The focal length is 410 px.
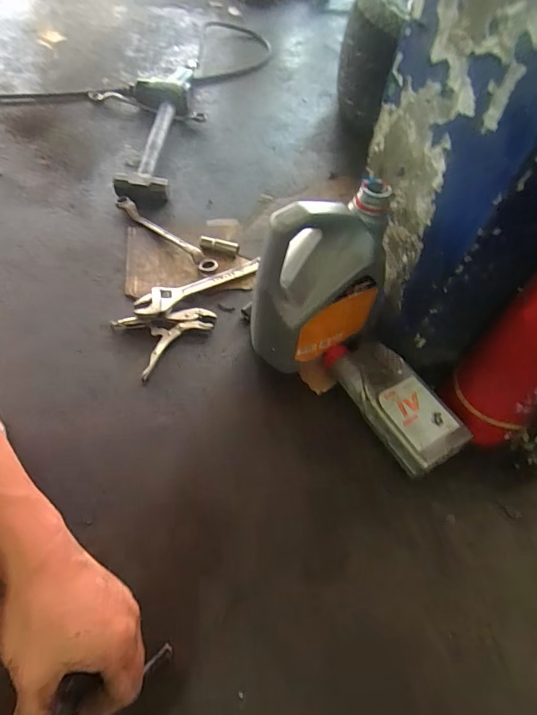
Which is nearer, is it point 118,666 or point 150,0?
point 118,666

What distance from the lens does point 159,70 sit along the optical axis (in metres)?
1.302

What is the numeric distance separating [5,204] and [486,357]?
39.04 inches

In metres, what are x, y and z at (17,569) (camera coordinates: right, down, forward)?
(-0.171, 0.145, 0.277)

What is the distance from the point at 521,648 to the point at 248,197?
92.1 centimetres

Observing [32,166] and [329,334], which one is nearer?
[329,334]

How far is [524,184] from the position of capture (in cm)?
39.2

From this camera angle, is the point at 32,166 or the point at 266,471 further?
the point at 32,166

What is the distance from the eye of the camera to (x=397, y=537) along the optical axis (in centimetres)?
55.0

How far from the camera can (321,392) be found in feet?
2.169

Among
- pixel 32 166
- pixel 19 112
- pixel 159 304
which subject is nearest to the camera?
pixel 159 304

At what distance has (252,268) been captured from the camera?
794mm

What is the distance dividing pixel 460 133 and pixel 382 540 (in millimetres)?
511

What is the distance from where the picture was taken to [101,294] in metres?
0.769

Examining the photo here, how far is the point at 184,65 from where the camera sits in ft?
4.126

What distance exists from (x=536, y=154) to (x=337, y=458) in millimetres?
427

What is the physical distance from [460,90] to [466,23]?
0.058 m

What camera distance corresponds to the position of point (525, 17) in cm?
35.0

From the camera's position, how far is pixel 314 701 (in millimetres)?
456

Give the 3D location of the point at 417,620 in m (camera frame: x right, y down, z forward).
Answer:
(0.186, 0.329, 0.507)

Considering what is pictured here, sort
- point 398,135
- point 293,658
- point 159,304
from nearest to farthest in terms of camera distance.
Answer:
point 293,658
point 398,135
point 159,304

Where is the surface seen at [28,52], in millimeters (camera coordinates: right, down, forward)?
(-760, -966, 1284)

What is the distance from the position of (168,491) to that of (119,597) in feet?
0.776
